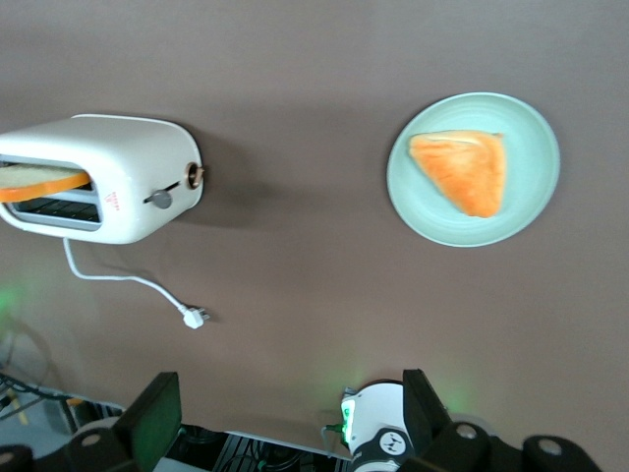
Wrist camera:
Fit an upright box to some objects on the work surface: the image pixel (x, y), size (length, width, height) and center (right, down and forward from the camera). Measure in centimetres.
1. light blue plate: [532, 146], [20.2, 19.4, 1.8], [20.0, -8.0, 48.5] cm

